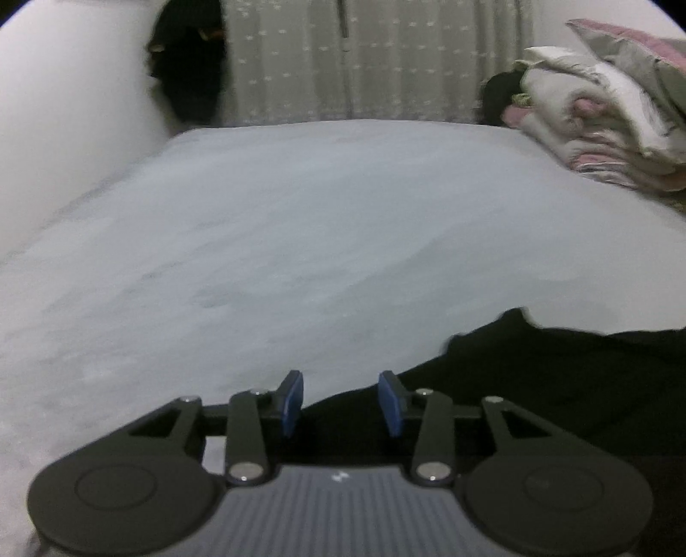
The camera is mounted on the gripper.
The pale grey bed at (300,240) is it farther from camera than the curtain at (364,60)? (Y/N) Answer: N.
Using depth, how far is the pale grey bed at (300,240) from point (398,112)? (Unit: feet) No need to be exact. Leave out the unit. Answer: 7
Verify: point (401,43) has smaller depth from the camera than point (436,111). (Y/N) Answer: Y.
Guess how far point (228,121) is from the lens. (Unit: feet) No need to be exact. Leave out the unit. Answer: 7
